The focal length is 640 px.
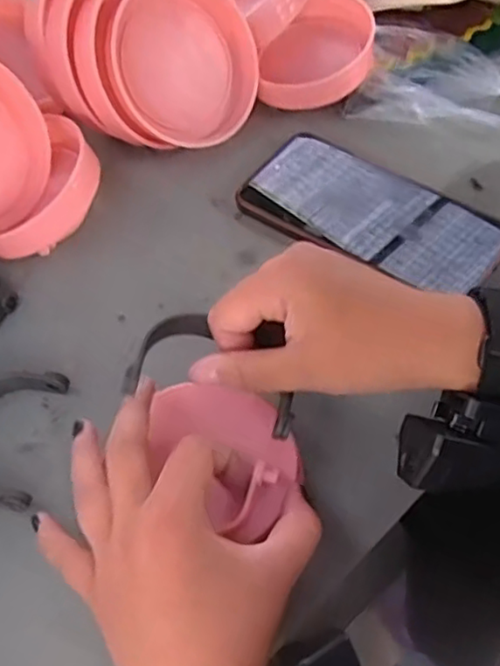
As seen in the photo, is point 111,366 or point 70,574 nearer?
point 70,574

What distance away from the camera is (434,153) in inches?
18.06

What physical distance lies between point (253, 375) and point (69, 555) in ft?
0.382

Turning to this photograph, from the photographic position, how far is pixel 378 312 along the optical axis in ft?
0.924

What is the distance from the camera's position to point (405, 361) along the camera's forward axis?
0.915 feet

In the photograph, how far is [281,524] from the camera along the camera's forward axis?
266mm

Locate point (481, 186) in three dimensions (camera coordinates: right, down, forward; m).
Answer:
(0.151, -0.094, 0.420)

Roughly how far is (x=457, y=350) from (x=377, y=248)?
15.3cm

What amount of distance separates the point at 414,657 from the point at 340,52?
27.11 inches

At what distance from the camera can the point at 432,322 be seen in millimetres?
283

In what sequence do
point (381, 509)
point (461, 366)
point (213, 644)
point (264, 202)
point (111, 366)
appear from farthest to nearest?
point (264, 202) → point (111, 366) → point (381, 509) → point (461, 366) → point (213, 644)

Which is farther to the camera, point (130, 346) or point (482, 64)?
point (482, 64)

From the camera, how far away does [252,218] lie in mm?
425

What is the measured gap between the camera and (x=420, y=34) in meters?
0.483

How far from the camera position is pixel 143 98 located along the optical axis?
0.448m

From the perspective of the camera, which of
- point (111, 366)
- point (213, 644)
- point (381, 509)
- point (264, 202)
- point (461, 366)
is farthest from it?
point (264, 202)

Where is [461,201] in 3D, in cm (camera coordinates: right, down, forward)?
(13.6, -8.3, 41.3)

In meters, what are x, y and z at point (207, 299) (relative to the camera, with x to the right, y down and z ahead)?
(-0.024, -0.019, 0.392)

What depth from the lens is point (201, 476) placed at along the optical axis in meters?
0.264

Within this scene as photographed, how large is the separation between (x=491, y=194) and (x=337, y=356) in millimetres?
205

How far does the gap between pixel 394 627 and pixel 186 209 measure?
692 mm

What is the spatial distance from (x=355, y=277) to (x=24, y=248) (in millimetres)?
221

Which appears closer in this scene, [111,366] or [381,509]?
[381,509]
